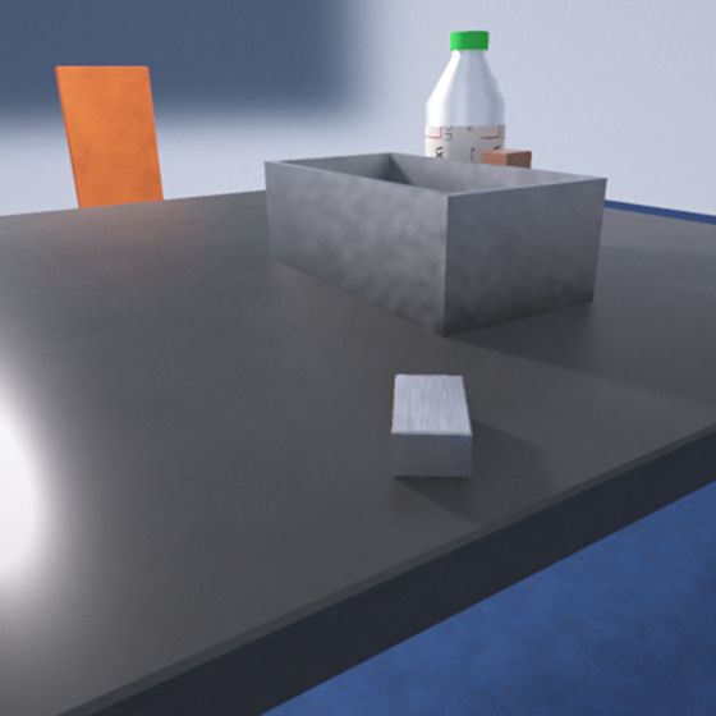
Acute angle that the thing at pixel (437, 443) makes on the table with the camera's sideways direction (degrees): 86
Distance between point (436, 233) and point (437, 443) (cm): 15.8
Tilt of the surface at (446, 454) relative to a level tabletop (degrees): 90
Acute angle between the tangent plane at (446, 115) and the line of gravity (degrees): 0
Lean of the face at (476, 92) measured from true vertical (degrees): 30
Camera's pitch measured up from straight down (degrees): 68
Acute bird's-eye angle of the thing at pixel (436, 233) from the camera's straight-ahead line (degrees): 31
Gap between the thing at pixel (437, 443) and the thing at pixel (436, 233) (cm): 9.5
